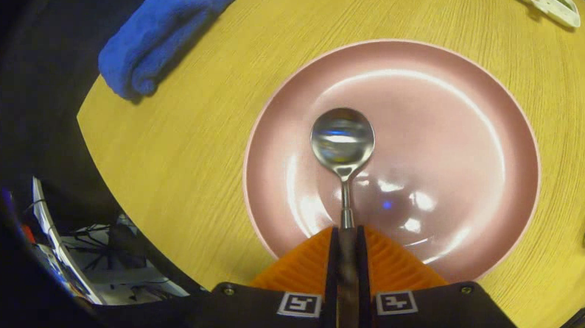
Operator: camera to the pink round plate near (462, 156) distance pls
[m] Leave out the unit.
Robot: 0.126
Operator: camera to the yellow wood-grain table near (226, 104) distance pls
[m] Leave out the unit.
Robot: 0.188
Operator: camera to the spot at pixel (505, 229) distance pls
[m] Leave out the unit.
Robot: 0.100
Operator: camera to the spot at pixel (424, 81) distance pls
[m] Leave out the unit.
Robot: 0.141
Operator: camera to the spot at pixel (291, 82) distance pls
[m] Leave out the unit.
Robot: 0.150
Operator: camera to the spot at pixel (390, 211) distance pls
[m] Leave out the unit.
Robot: 0.135
